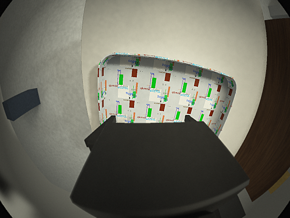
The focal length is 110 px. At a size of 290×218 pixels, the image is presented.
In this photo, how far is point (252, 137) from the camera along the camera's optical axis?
0.338 meters

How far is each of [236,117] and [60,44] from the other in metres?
1.636

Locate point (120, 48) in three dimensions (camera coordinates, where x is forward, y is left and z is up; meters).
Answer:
(0.170, 0.044, 0.110)

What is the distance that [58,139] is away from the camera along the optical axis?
4.706 ft

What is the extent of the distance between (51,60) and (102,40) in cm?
145.4

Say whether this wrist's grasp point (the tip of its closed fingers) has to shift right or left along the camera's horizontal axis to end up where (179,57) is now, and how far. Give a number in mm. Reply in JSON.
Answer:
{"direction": "right", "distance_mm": 57}

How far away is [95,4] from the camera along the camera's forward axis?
0.125 meters

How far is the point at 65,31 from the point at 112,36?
4.372 ft

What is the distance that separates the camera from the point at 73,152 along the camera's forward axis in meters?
1.544

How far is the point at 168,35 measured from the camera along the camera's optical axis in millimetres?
158

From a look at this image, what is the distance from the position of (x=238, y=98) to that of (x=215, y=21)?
0.649 feet

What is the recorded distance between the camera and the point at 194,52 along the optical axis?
169 mm

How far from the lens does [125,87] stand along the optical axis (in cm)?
19.7

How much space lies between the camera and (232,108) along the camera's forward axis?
0.216 meters

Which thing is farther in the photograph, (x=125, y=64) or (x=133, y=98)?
(x=133, y=98)

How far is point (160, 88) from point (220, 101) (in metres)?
0.149

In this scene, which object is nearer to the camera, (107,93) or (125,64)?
(125,64)

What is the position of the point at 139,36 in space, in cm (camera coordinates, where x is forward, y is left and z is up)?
(16.0, 1.1, 13.0)

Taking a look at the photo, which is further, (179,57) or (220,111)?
(220,111)

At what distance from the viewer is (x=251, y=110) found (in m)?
0.219

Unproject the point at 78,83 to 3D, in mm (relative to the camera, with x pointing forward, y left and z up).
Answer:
(1047, 770, 297)

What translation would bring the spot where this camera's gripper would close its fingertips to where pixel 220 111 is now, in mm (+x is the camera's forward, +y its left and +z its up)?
(82, -178, 5)

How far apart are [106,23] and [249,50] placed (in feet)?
1.136

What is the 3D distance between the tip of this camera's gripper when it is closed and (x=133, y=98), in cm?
8.6
